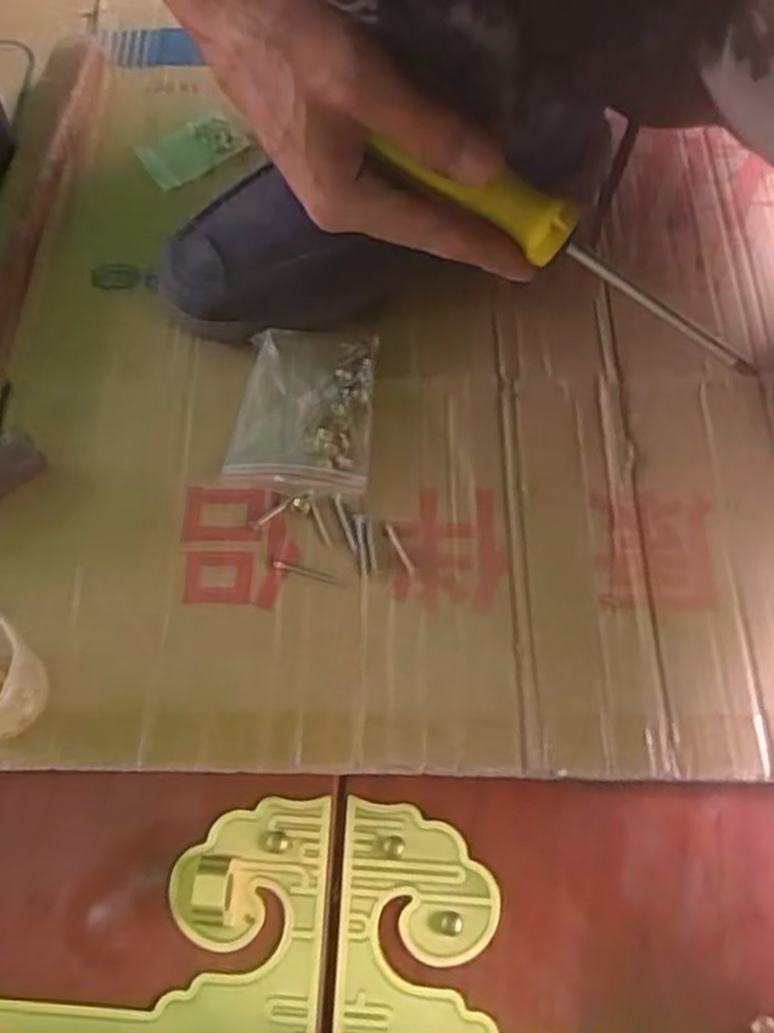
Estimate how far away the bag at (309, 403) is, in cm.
40.1
